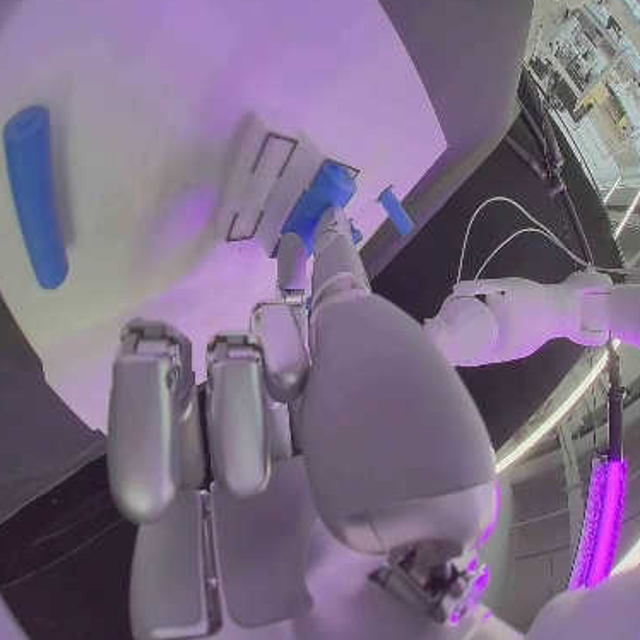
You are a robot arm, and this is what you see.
am i right that the surface at <228, 231> is further from camera than the surface at <363, 173>
Answer yes or no. -> no
At what distance from the camera does the surface at <341, 74> appear in millimeters? Digits only. -> 87
Depth estimate for the surface at <490, 171>, please. (in millimeters) Digits only. -> 500
Say which is more distant from the camera: the surface at <372, 171> or the surface at <485, 153>. -> surface at <485, 153>
What distance separates the surface at <490, 106> from the camera in millimeters? Digits only. -> 219
